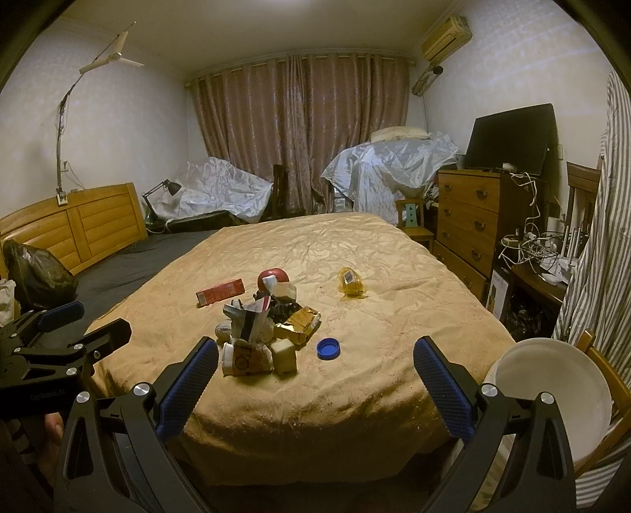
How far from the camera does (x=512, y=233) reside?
954mm

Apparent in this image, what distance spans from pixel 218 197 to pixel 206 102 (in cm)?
139.1

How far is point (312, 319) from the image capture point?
45.7 centimetres

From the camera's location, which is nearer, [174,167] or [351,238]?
[351,238]

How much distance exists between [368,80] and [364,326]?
2.92 meters

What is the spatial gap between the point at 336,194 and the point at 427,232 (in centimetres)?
98.9

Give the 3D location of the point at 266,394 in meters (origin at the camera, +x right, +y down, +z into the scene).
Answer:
(-0.076, 0.191, 0.320)

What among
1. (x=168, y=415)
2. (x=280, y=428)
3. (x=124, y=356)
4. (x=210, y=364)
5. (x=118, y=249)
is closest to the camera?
(x=168, y=415)

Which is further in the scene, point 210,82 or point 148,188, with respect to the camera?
point 210,82

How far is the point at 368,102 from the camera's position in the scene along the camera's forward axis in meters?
2.27

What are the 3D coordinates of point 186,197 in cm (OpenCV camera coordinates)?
(-122.9, -65.3, 197.1)

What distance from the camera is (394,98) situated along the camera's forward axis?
226.8 centimetres

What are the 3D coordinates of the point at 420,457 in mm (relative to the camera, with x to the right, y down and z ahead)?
(193, 355, 313)

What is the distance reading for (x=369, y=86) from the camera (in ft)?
7.17

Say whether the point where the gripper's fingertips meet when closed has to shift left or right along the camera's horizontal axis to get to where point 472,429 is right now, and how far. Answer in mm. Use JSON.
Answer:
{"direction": "right", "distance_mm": 51}

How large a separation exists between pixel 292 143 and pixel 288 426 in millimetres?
2680

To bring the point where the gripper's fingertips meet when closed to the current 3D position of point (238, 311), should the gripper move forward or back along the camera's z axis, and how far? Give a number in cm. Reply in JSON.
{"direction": "forward", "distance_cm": 21.3}

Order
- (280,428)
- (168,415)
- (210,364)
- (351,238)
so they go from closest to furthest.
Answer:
(168,415) → (210,364) → (280,428) → (351,238)

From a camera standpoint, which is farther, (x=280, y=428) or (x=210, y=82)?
(x=210, y=82)

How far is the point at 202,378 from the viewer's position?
9.2 centimetres

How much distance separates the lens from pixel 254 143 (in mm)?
2471

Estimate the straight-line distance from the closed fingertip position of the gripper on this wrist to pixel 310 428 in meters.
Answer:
0.25

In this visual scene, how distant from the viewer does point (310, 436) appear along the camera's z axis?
0.29 metres

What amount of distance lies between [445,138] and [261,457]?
102.06 inches

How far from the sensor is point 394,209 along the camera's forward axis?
205.4 cm

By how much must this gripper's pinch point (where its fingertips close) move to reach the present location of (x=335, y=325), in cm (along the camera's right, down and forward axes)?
(3.4, 7.8, 33.2)

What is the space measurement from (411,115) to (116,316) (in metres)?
3.22
